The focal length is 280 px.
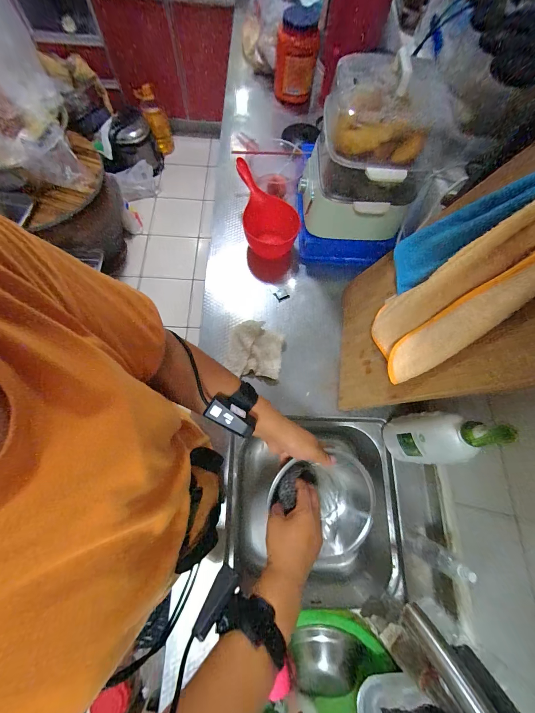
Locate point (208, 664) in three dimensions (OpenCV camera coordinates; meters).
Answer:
(-0.059, 0.305, 0.278)

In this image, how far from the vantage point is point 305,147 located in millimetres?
783

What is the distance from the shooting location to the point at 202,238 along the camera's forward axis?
1811mm

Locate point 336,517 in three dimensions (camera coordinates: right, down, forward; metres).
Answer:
(0.123, 0.287, 0.499)

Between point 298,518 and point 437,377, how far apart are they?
29.4 centimetres

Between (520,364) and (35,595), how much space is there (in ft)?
1.62

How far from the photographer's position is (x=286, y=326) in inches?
27.95

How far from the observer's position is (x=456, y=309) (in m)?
0.41

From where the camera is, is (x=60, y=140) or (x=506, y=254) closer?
(x=506, y=254)

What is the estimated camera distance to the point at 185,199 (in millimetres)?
1891

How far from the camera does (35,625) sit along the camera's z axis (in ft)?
0.53

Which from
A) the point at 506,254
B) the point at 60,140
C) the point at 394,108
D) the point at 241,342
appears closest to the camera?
the point at 506,254

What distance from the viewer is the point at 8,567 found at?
150 millimetres

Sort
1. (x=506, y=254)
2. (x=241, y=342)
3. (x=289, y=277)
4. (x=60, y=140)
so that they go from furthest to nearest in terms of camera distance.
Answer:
(x=60, y=140) → (x=289, y=277) → (x=241, y=342) → (x=506, y=254)

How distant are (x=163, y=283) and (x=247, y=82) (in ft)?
3.38

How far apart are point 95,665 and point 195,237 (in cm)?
190.2

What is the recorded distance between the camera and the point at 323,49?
83.4 centimetres

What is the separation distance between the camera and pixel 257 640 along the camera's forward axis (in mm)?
287

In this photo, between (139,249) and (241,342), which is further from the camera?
(139,249)

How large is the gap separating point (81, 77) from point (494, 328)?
2322 mm

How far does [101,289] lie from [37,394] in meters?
0.13

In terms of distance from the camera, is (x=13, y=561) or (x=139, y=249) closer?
(x=13, y=561)

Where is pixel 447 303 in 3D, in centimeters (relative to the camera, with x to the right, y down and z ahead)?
(27.0, -8.0, 42.2)
